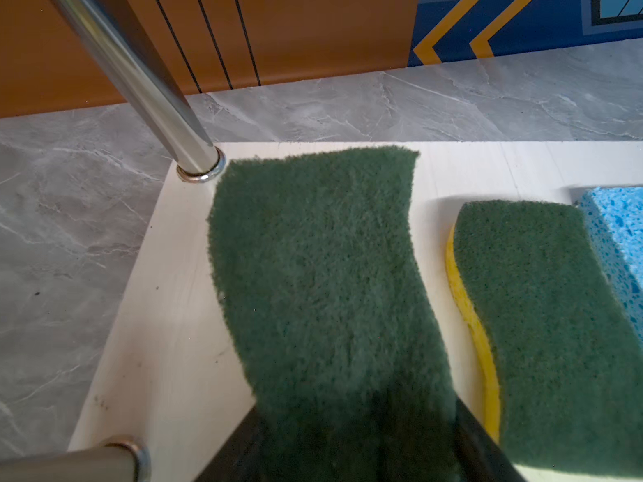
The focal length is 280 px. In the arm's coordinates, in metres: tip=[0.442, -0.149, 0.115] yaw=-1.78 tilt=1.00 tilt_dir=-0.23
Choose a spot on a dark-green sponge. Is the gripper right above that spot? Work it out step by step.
Dark-green sponge: pixel (586, 415)
Where the gripper would land: (351, 410)
Error right in the picture ≈ 0.088 m
Error up in the picture ≈ -0.005 m
Picture right, in the arm's axes = (cos(yaw), sin(yaw)) = (cos(-1.78), sin(-1.78)) = (-0.208, -0.978)
Picture up, in the arm's axes = (-sin(yaw), cos(yaw)) = (0.978, -0.208)
Move = error right · picture right + error up · picture up = 0.088 · (-0.208, -0.978) + (-0.005) · (0.978, -0.208) = (-0.023, -0.085) m
Target = tip + move = (0.442, -0.149) + (-0.023, -0.085) = (0.419, -0.234) m
Length of the move = √((-0.023)² + (-0.085)²) = 0.088 m
Lined up (within 0.02 m)? 0.088 ≥ 0.02, so no
